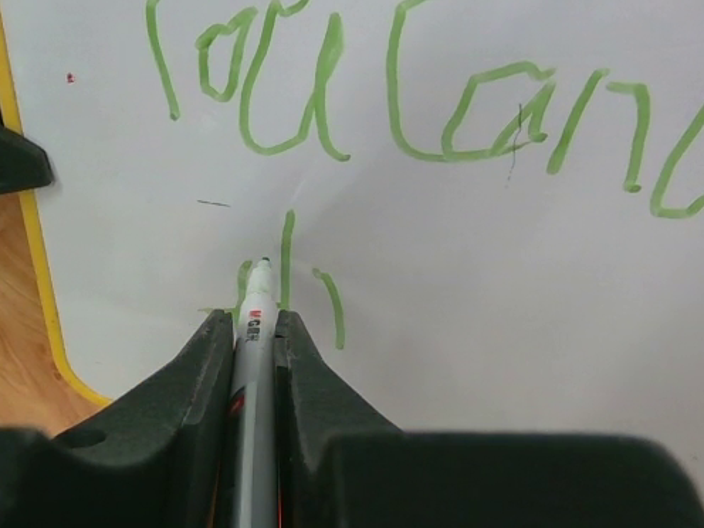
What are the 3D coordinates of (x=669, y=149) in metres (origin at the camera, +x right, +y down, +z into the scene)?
(0.082, -0.030, 0.167)

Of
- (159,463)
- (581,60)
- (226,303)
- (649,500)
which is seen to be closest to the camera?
(649,500)

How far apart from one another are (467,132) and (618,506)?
14.5 cm

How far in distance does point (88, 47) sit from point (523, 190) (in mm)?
132

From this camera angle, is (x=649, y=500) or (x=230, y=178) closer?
(x=649, y=500)

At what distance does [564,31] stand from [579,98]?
18mm

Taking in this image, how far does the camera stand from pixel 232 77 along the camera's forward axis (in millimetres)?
170

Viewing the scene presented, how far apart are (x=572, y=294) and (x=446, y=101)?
0.072 metres

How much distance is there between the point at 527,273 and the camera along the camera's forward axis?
0.192 meters

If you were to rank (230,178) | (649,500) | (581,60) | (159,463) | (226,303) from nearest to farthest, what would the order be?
(649,500) < (159,463) < (581,60) < (230,178) < (226,303)

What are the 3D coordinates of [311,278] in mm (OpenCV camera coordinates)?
(-14, 5, 203)

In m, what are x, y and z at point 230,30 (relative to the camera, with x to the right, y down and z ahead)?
(-0.033, -0.064, 0.163)

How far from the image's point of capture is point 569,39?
15.5 centimetres

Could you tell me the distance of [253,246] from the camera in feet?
0.653

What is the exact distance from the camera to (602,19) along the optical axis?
0.152 meters

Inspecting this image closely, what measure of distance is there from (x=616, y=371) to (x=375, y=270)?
8.4 cm

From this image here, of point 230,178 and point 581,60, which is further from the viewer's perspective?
point 230,178

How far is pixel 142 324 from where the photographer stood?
0.733 ft

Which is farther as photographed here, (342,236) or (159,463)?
(342,236)

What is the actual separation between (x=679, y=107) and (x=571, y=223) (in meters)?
0.039

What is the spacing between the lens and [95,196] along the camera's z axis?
7.72 inches

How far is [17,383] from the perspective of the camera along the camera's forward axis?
0.905 feet

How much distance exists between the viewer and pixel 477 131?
0.559 feet
